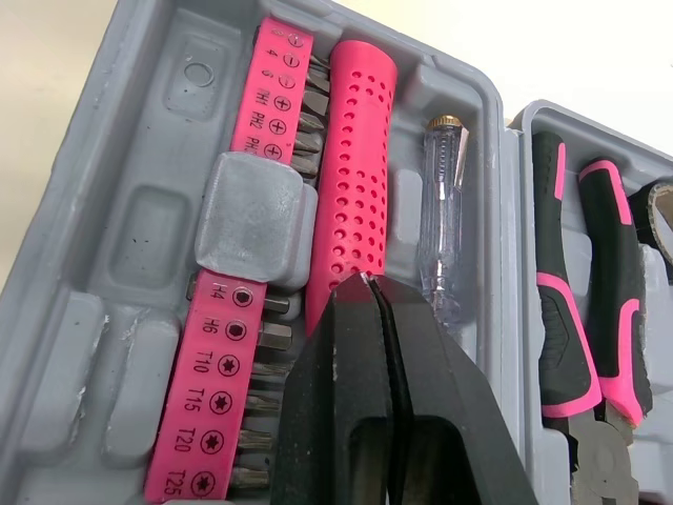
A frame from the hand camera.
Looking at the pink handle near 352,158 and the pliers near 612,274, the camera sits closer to the pink handle.
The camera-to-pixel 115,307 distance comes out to 9.0cm.
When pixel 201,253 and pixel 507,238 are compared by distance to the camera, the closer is pixel 201,253.
